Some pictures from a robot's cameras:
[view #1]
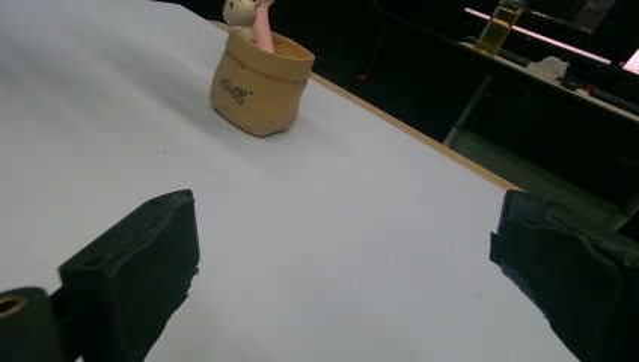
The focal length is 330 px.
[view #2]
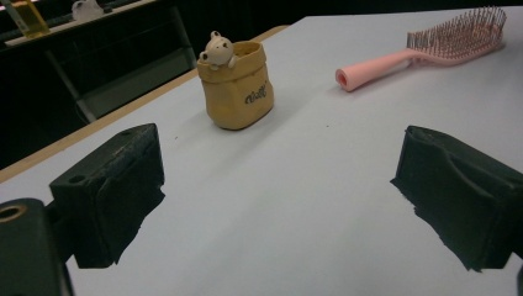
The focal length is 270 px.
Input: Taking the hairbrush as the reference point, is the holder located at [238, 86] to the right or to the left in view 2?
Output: left
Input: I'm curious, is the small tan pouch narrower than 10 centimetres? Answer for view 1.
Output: yes
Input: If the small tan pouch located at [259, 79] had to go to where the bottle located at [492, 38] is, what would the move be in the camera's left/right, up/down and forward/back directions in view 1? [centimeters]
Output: right 64.1 centimetres, then up 40.3 centimetres, then forward 84.2 centimetres
